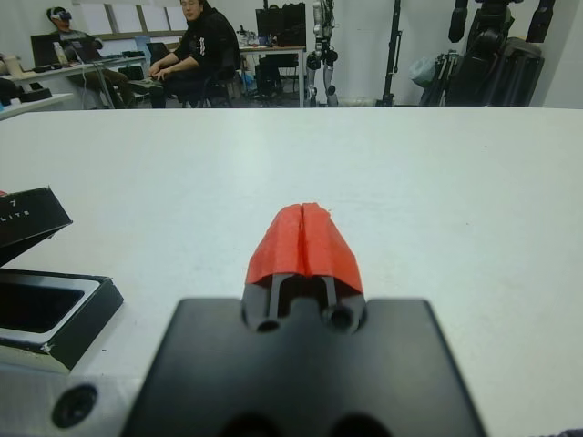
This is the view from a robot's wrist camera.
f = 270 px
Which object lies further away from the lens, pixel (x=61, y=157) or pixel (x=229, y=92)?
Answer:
Pixel (x=229, y=92).
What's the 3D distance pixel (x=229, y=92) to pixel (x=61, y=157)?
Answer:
199 centimetres.
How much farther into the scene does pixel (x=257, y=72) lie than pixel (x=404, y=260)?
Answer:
265 centimetres.
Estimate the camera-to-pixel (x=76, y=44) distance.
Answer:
205 centimetres.
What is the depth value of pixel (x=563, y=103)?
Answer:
161 centimetres.
